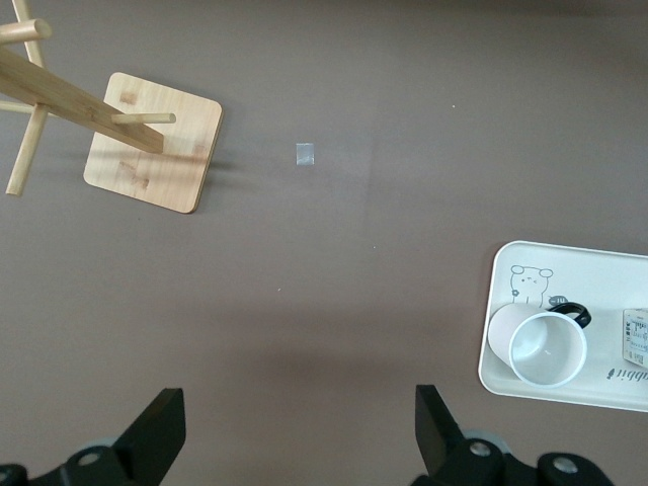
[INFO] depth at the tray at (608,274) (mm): 549
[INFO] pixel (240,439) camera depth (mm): 562
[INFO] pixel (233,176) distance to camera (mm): 547
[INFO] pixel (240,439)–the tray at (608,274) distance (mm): 574
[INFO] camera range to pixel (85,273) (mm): 553
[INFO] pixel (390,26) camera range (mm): 538
